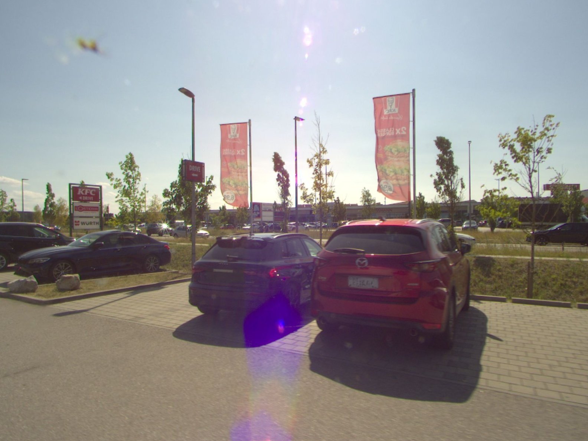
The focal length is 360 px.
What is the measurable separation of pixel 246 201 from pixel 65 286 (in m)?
9.91

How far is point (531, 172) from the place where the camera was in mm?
11214

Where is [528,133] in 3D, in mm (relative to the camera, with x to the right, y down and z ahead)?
(7218, -2578, 11479)

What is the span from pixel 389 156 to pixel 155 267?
31.4 feet

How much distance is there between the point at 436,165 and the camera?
20.8 metres

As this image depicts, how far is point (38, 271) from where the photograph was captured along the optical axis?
993 centimetres

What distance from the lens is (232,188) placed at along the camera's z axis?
17.4 metres

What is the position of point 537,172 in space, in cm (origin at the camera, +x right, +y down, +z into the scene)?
(726, -139, 1106)

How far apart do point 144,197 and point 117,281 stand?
1345 centimetres

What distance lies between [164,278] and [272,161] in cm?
1673

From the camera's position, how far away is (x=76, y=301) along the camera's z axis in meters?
7.60

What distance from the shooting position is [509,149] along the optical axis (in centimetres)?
1153

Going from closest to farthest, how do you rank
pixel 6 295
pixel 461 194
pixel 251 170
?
1. pixel 6 295
2. pixel 251 170
3. pixel 461 194

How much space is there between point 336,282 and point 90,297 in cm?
617

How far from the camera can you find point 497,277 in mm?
14010

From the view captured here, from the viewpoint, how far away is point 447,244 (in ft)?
18.4

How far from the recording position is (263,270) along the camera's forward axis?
5527mm

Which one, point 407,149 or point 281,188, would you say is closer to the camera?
point 407,149

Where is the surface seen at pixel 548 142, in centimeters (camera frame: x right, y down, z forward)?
(760, -224, 1114)

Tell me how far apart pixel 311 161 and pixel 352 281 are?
9995mm

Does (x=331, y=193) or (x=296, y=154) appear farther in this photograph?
(x=296, y=154)

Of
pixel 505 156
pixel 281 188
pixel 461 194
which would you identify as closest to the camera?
pixel 505 156
